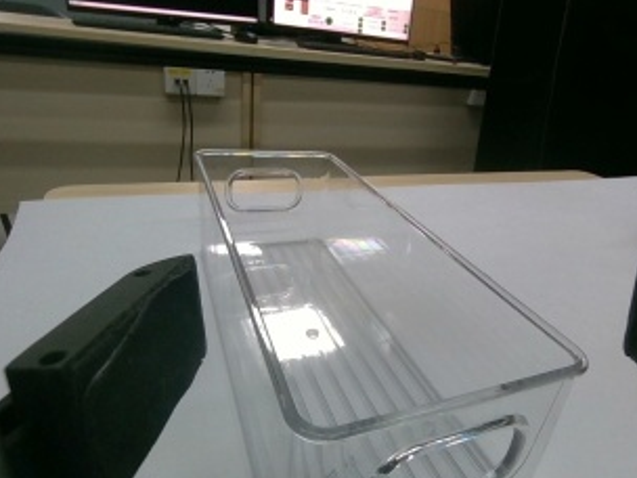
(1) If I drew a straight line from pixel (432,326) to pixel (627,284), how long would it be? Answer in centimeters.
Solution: 22.7 cm
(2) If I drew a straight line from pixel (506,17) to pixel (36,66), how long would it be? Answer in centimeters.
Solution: 132.7 cm
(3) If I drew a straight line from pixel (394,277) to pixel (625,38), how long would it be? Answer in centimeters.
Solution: 163.5 cm
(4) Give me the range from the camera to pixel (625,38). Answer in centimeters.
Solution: 138.4 cm
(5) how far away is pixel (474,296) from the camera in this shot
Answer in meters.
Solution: 0.186 m
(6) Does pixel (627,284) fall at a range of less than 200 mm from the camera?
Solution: no
